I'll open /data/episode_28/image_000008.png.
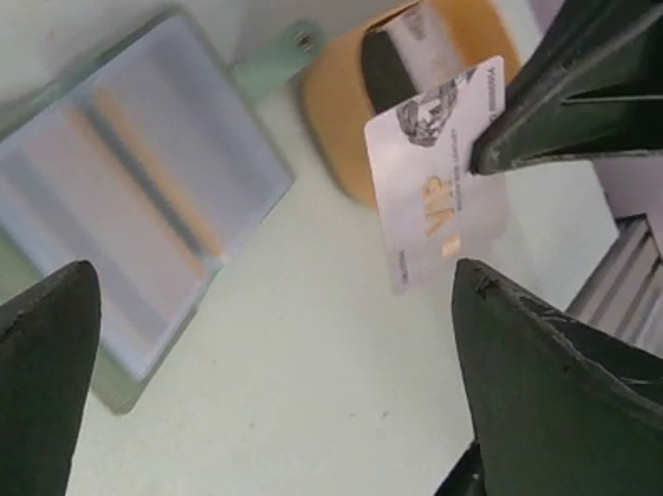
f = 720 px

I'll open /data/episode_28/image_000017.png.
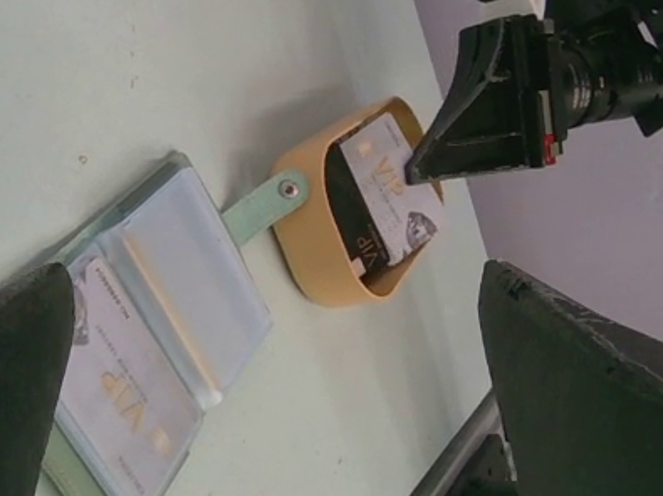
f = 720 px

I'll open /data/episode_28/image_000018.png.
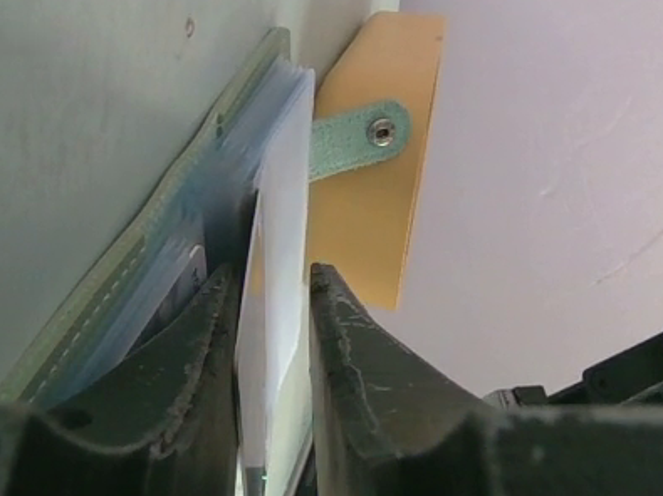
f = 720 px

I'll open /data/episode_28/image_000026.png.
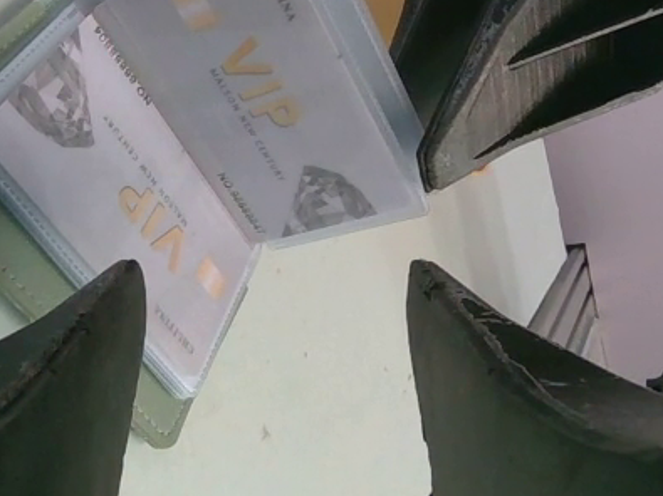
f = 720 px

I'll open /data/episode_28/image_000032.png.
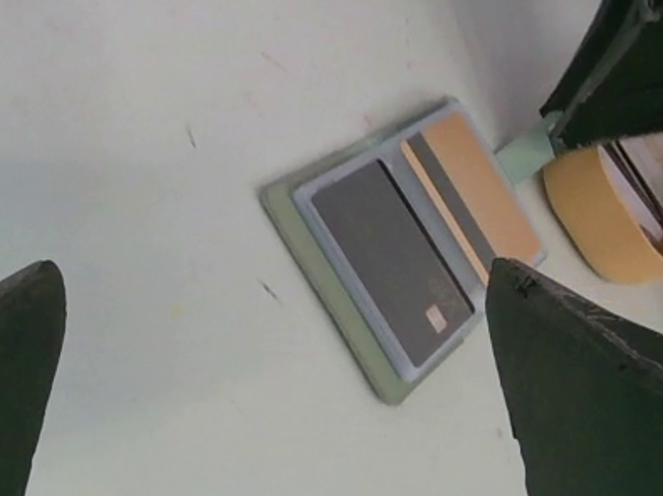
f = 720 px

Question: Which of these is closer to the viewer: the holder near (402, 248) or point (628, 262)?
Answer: the holder near (402, 248)

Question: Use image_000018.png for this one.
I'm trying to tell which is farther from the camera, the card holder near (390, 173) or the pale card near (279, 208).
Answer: the card holder

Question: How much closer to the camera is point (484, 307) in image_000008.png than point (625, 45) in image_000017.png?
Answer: 0.381 meters

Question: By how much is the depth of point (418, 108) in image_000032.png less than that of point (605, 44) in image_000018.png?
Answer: 0.272 meters

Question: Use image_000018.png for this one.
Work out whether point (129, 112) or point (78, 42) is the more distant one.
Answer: point (129, 112)

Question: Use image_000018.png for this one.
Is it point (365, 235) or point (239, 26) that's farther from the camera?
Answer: point (365, 235)

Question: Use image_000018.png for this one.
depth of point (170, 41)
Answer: 0.124 meters

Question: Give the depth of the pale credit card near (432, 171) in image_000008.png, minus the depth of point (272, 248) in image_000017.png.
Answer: -0.170 meters

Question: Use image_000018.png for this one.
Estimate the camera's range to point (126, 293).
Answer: 0.114 meters

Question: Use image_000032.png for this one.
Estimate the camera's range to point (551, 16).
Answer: 0.516 meters

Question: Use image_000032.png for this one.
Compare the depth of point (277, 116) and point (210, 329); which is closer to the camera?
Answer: point (210, 329)

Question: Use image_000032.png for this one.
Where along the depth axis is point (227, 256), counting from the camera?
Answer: 0.282 meters

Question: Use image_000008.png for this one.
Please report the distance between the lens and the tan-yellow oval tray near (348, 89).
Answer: 0.358 meters

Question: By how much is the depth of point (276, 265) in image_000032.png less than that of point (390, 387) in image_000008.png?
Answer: 0.096 meters

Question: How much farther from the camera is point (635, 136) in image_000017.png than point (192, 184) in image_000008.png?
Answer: 0.448 meters

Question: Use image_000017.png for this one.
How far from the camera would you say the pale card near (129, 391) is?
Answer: 0.284 meters

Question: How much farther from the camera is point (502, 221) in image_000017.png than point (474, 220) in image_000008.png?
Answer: 0.551 meters

